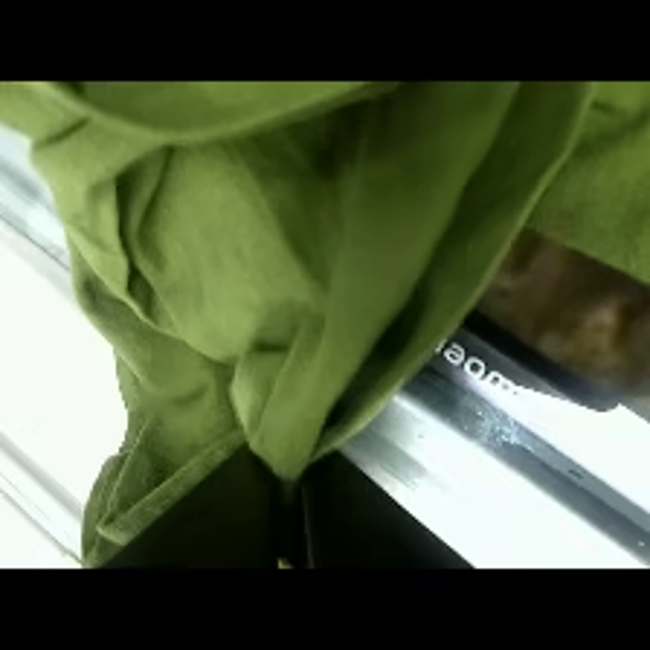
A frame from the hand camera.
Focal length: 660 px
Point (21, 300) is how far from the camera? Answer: 224mm
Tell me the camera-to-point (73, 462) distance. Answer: 252mm
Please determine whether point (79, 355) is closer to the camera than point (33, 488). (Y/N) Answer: Y
